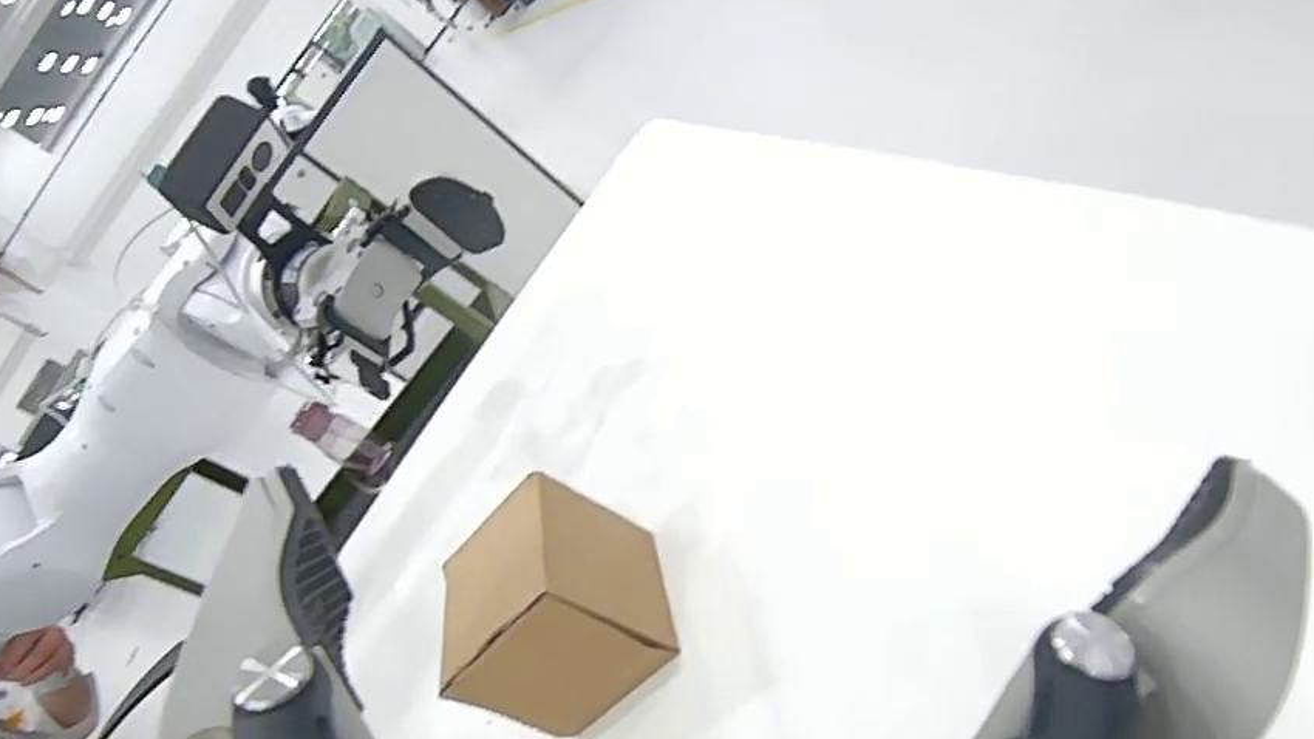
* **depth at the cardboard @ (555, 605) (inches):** 12.5
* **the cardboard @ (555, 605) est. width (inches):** 4.6
